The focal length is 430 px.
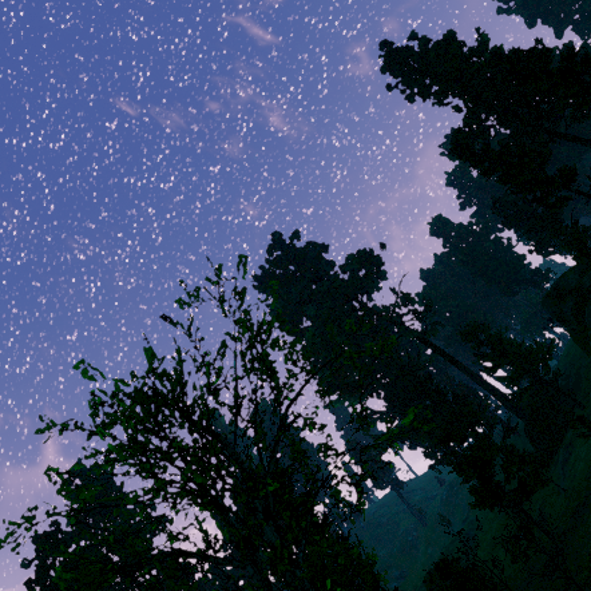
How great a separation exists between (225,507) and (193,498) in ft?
5.98

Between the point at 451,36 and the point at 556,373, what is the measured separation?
48837mm

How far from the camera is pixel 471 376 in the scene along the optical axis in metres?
68.4

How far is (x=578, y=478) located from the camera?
38.4 m

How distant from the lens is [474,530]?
69.9 meters

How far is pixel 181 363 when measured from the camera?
51.8 ft

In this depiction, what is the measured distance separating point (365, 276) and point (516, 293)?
28584 millimetres

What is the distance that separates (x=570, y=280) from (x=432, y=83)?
108ft

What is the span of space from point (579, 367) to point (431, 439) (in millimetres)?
22632

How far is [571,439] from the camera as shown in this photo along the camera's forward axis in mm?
50342

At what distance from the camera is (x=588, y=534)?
96.6 feet

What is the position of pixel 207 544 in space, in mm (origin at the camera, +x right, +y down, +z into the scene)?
(-3677, 10208, 17148)

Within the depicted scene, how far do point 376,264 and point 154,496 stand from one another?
6607 cm

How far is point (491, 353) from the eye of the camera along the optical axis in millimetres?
58927

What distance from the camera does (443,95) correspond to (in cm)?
6073

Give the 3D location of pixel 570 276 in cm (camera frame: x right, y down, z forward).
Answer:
(2329, -163, 3851)

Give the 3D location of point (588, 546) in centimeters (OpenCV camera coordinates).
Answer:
(1819, 1574, 2798)

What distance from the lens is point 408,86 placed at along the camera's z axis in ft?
220
